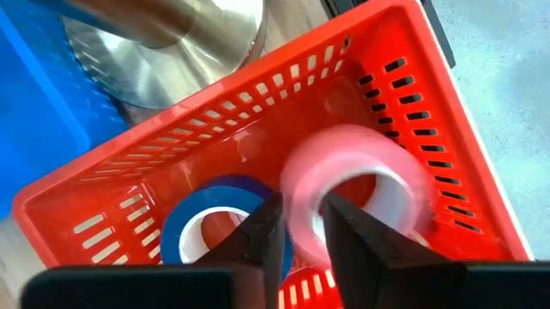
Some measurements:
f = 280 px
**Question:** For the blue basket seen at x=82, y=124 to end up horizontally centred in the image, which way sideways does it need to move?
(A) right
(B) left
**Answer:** A

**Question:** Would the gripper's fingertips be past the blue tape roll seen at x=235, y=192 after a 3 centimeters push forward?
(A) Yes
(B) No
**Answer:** A

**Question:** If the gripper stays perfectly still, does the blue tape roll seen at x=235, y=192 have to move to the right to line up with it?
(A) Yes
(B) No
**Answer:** A

